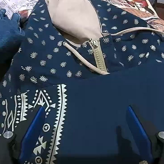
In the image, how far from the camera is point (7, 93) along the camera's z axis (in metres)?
0.209

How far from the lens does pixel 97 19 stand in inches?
10.73

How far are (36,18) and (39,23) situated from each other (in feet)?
0.047

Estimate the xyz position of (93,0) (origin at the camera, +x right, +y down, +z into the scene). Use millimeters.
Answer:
(28, -198, 297)

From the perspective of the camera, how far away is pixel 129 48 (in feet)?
0.778

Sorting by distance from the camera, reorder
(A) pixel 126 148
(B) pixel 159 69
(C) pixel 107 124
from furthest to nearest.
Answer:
1. (B) pixel 159 69
2. (C) pixel 107 124
3. (A) pixel 126 148

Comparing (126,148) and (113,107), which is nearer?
(126,148)

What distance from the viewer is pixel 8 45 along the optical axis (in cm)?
17.9

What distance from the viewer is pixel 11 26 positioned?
7.21 inches

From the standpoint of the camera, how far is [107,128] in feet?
0.556

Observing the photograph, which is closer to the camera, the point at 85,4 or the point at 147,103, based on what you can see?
the point at 147,103

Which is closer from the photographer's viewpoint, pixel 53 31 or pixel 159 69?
pixel 159 69

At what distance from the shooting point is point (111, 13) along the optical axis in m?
0.272

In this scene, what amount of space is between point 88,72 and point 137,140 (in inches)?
6.01

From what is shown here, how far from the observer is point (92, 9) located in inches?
11.27

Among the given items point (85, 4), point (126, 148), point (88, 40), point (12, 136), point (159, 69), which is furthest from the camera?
point (85, 4)

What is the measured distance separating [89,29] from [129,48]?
0.082 metres

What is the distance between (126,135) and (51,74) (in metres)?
0.141

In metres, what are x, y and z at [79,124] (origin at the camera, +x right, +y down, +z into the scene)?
(-0.003, 0.056, 0.177)

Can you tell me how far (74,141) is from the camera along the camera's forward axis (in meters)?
0.163

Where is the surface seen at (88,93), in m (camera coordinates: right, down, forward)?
(0.009, 0.017, 0.202)

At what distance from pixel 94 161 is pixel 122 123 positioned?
2.41 inches

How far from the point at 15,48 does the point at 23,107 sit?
0.092 metres
